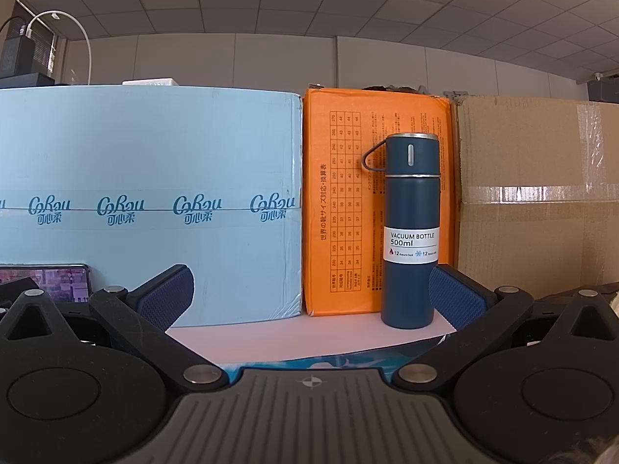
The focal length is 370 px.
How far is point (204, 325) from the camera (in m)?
0.402
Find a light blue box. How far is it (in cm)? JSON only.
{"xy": [129, 182], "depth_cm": 37.4}
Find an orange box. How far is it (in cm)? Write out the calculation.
Location: (341, 122)
Edges: (377, 91), (379, 310)
Apparent size = √((379 - 377)² + (310 - 91)²) = 219 px
Real size ≈ 29.1 cm
Depth = focal length · real size / apparent size = 370 · 29.1 / 219 = 49.2 cm
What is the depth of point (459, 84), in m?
4.524
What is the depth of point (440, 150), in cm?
47.4
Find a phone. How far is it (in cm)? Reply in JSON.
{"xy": [66, 283], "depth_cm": 33.1}
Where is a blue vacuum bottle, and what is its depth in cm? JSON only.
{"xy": [413, 186], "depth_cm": 39.8}
